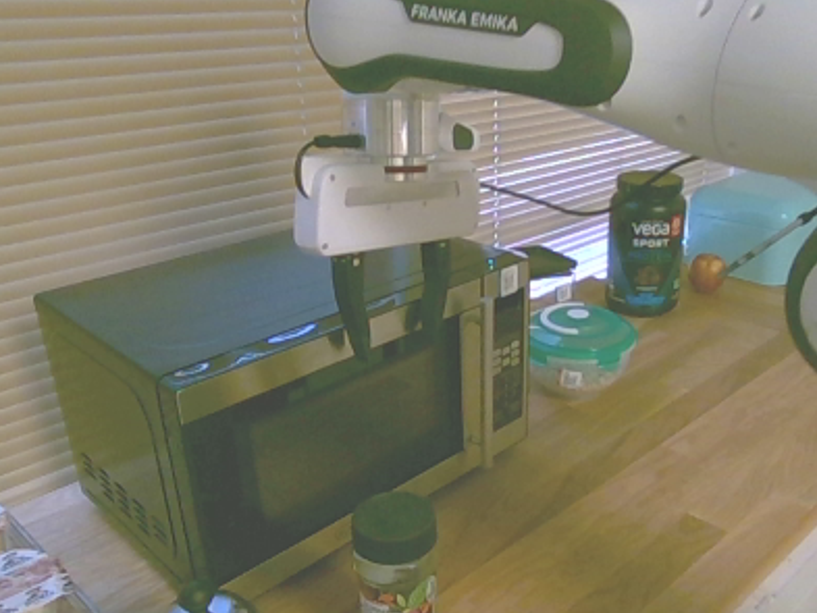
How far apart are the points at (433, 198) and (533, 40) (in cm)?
28.5
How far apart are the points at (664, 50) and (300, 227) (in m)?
0.335
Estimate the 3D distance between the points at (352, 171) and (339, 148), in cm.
2.4
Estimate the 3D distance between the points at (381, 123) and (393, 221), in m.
0.085
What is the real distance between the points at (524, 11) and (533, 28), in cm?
1.1
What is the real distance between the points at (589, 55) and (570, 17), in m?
0.024
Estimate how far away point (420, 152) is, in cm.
70.3
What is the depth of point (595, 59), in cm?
46.9
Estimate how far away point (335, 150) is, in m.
0.685
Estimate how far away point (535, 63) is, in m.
0.490
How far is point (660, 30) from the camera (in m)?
0.463
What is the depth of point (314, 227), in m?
0.669
